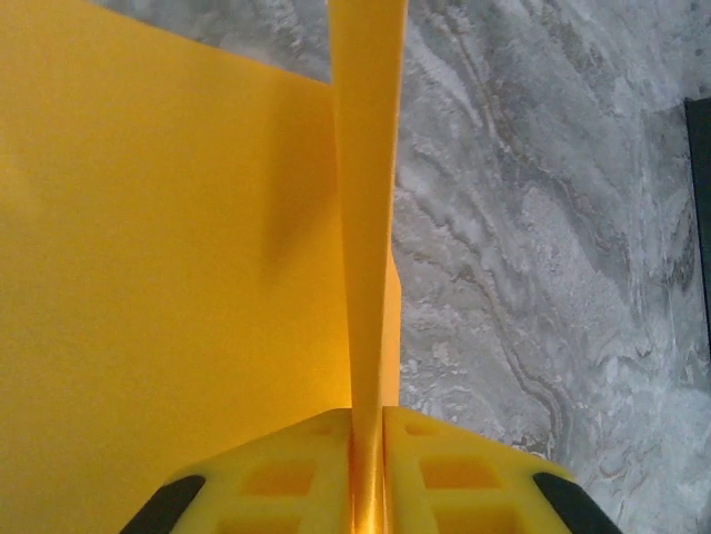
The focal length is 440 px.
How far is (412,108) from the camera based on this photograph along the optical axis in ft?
0.505

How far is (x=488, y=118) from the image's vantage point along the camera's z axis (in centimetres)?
19.0

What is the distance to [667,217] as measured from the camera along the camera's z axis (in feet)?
1.329

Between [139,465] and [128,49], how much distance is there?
0.274ft

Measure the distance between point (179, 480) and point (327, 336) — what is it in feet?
0.190

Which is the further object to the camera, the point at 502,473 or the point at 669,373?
the point at 669,373

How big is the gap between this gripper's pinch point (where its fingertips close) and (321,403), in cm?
2.5

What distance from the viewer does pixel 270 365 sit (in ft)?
0.347

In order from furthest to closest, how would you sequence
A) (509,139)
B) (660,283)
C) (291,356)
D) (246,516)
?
(660,283) > (509,139) > (291,356) > (246,516)

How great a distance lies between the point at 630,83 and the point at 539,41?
0.170 m

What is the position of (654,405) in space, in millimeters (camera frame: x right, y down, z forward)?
(236, 110, 346)

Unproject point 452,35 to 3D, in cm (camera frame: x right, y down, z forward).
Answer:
(3.7, -9.3, 17.4)

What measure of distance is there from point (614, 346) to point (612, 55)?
0.697 ft

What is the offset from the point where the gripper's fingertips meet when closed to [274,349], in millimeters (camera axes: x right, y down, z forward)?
(-22, -15, 14)

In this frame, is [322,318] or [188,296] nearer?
[188,296]

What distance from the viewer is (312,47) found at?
12.4 centimetres

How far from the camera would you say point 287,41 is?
0.118m

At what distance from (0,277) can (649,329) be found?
0.401 m

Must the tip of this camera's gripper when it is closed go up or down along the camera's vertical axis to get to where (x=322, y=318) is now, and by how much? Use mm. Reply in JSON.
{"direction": "up", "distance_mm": 22}

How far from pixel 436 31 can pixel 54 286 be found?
0.507ft

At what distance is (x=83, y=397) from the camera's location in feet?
0.262

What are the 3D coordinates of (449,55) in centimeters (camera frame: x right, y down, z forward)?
(3.5, -8.4, 17.2)

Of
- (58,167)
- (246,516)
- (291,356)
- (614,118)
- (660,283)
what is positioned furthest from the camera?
(660,283)

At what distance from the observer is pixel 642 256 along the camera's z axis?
34.3 cm

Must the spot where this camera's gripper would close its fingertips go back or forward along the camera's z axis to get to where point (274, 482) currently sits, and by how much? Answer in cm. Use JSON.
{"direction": "back", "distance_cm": 2.3}

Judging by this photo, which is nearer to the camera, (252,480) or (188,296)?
(252,480)

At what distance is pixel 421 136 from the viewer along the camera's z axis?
15.7cm
